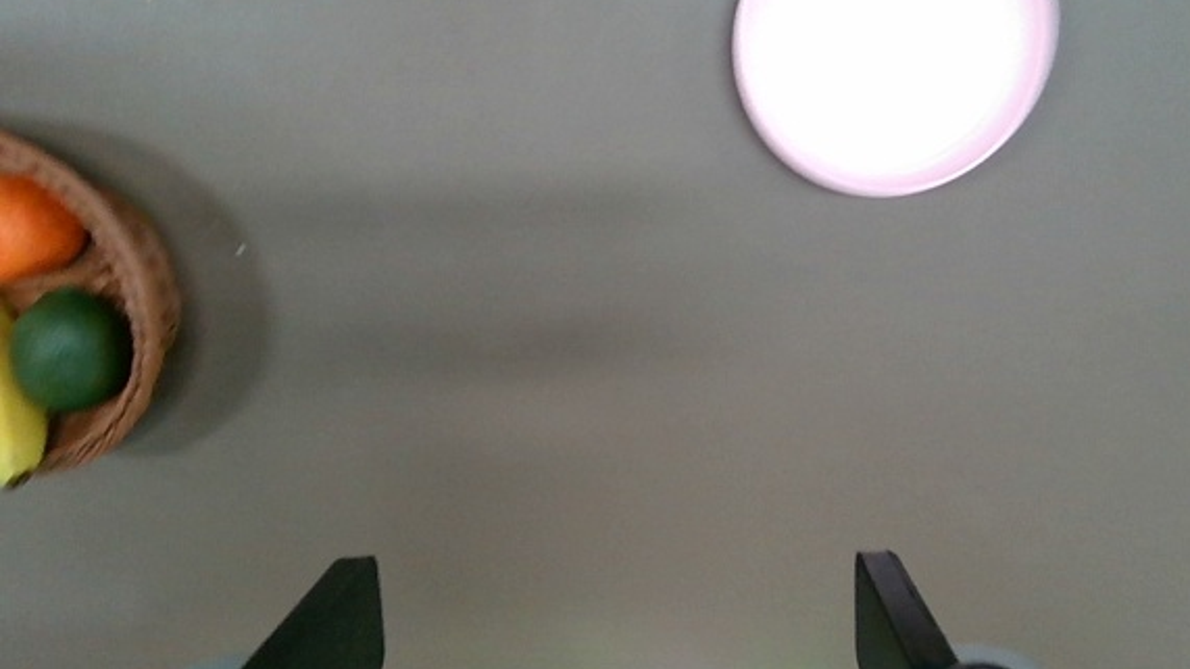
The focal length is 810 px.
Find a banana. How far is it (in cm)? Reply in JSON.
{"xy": [21, 415], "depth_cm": 53.7}
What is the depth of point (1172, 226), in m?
0.547
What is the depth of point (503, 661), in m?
0.661
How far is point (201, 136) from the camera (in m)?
0.563
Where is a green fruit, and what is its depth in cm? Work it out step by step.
Position in the image: (71, 349)
Edges: (71, 288), (71, 409)
Size in the image = 409 - 288 = 121 px
Physical size ≈ 8.2 cm
Depth = focal length × physical size / size in the image = 810 × 8.2 / 121 = 54.9 cm
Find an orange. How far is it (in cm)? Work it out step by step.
Position in the image: (44, 234)
Edges: (43, 188), (43, 271)
Size in the image = 271 - 188 = 83 px
Physical size ≈ 5.4 cm
Depth = focal length × physical size / size in the image = 810 × 5.4 / 83 = 52.7 cm
